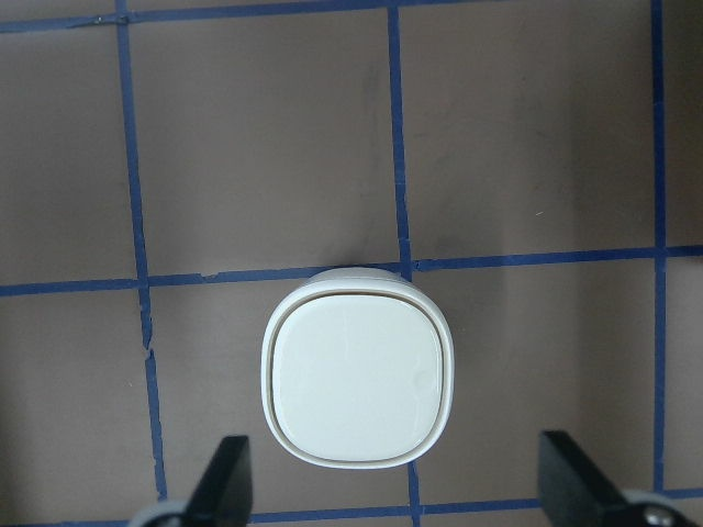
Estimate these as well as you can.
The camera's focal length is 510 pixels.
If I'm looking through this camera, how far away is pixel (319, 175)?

About 46.9 cm.

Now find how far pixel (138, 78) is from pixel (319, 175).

About 18.4 cm.

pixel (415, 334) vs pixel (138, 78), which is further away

Pixel (138, 78).

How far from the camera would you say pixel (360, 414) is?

About 35.1 cm.

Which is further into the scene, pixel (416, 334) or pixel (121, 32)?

Pixel (121, 32).

